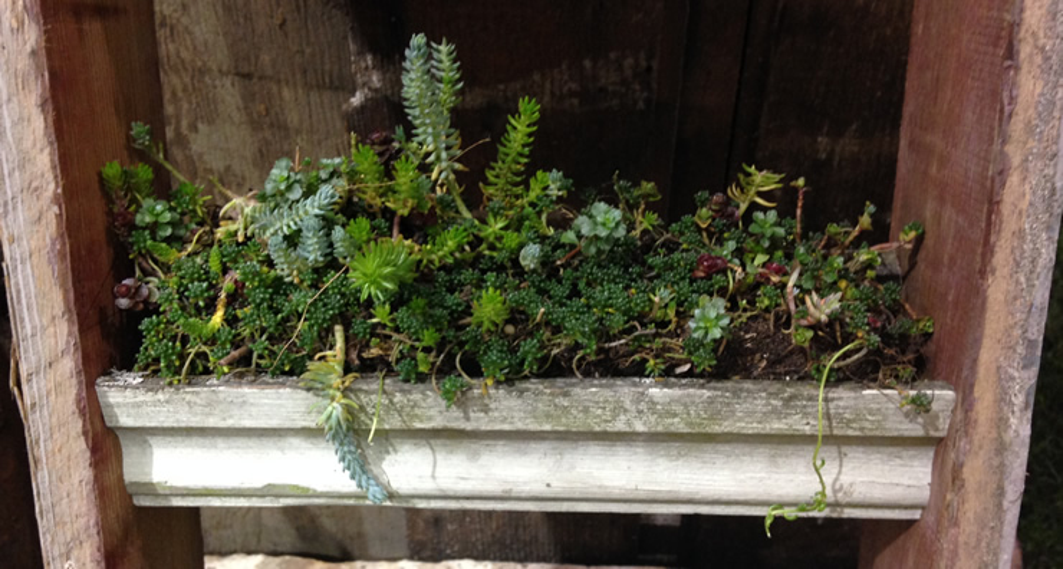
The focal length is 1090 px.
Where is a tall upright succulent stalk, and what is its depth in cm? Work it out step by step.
Location: (434, 109)
Edges: (421, 33), (461, 214)
Span in pixels = √((461 − 421)² + (214 − 33)²) = 185 px
Actual span ≈ 9.8 cm
Distance = focal length × actual span / span in pixels = 1090 × 9.8 / 185 = 57.7 cm
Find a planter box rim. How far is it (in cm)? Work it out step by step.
Location: (533, 408)
Edges: (102, 403), (947, 408)
Span in pixels = √((947 − 102)² + (408 − 403)²) = 845 px
Actual span ≈ 43.6 cm
Distance = focal length × actual span / span in pixels = 1090 × 43.6 / 845 = 56.2 cm
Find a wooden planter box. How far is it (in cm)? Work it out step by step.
Location: (539, 443)
Edges: (108, 426), (930, 449)
Span in pixels = √((930 − 108)² + (449 − 426)²) = 822 px
Actual span ≈ 43.6 cm
Distance = focal length × actual span / span in pixels = 1090 × 43.6 / 822 = 57.8 cm
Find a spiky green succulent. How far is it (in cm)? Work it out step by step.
Location: (382, 269)
Edges: (356, 286), (408, 249)
Span in pixels = √((408 − 356)² + (286 − 249)²) = 64 px
Actual span ≈ 3.1 cm
Distance = focal length × actual span / span in pixels = 1090 × 3.1 / 64 = 52.8 cm
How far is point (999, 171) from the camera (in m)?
0.518
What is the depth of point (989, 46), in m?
0.525
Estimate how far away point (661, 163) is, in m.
0.780
